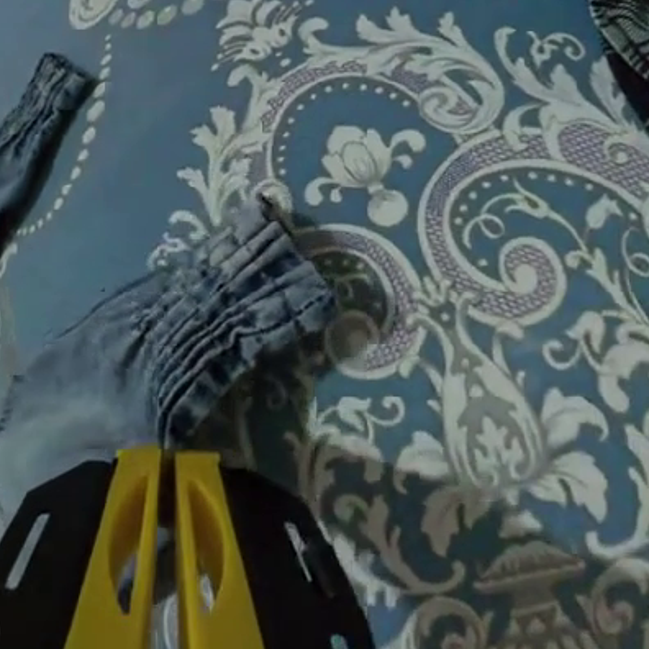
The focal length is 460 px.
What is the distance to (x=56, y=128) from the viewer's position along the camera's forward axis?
14.59 inches

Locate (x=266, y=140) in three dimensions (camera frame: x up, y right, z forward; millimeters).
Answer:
(115, -29, 285)

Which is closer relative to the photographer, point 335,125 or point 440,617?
point 440,617

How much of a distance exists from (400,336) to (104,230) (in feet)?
0.770

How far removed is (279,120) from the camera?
283mm

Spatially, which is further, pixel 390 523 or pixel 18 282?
pixel 18 282

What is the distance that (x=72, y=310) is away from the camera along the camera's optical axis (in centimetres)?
33.0

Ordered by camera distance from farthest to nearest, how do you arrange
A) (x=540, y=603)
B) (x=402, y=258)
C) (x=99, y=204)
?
1. (x=99, y=204)
2. (x=402, y=258)
3. (x=540, y=603)

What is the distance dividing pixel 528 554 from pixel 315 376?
0.449 ft

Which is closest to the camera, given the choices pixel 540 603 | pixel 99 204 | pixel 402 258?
pixel 540 603

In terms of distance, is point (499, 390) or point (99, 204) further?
point (99, 204)

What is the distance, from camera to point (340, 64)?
0.896 feet

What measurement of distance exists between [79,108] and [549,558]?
47.0cm

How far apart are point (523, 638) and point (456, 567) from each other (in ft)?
0.158

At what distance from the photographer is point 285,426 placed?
246 millimetres

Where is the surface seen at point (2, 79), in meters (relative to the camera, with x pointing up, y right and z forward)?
(0.329, -0.346, 0.445)

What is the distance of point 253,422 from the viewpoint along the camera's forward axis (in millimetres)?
253

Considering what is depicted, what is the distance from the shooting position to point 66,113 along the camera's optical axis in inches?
14.74

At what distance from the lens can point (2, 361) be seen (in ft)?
1.192

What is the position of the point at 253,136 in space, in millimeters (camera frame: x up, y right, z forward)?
(119, -38, 288)

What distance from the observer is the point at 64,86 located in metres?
0.355

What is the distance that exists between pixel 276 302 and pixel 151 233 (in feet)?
0.477

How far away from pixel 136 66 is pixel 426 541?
398mm
